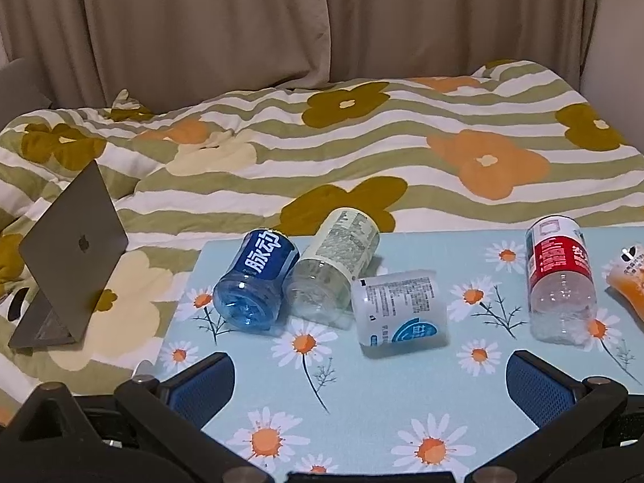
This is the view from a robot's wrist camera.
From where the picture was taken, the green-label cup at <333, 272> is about 38.0 cm away.
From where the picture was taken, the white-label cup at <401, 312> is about 34.7 cm away.
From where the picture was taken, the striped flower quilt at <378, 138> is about 98.2 cm away.
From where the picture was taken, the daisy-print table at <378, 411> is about 33.4 cm away.
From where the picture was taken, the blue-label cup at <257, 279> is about 37.4 cm away.
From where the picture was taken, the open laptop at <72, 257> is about 60.7 cm away.
